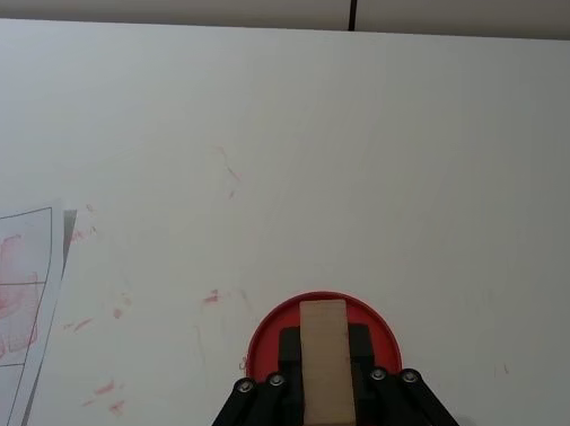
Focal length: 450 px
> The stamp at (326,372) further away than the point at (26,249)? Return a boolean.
False
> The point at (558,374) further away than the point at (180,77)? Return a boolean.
False
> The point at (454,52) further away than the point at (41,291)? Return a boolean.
True
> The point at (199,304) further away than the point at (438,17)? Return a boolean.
False
